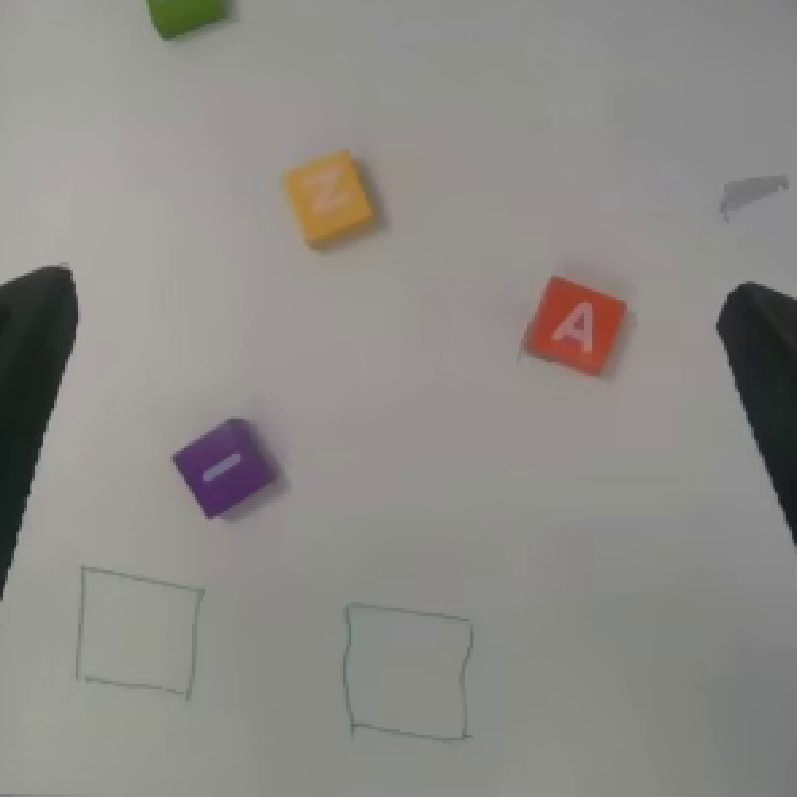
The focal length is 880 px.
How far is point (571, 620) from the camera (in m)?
0.34
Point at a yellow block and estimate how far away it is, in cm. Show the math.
Position in the image: (325, 187)
Edge pixels: (313, 161), (343, 236)
Span in pixels = √((343 − 313)² + (236 − 161)²) = 81 px
True span ≈ 3.3 cm
Depth = focal length × true span ÷ span in pixels = 880 × 3.3 ÷ 81 = 35.9 cm
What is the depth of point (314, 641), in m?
0.35
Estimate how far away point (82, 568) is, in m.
0.36
